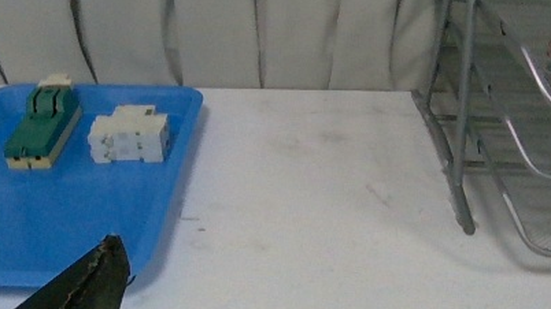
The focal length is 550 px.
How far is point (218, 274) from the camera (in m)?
0.450
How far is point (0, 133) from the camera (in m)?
0.637
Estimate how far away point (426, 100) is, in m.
0.683
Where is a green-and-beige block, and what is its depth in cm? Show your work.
Pixel: (43, 127)
Edges: (23, 116), (67, 138)
Size in the image = sqrt((67 - 23)^2 + (138 - 116)^2) = 49 px
Physical size ≈ 5.4 cm
Depth = focal length * physical size / size in the image = 550 * 5.4 / 49 = 60.6 cm
